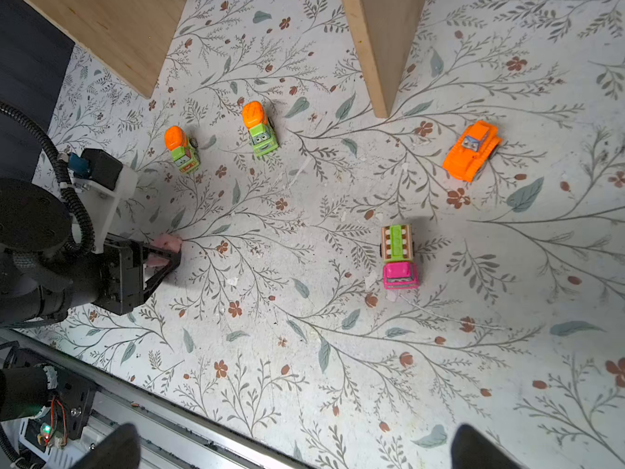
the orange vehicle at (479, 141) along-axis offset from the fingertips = 20.6cm
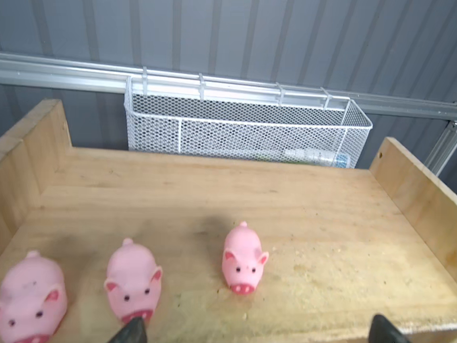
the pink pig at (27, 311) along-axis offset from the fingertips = 3.7cm
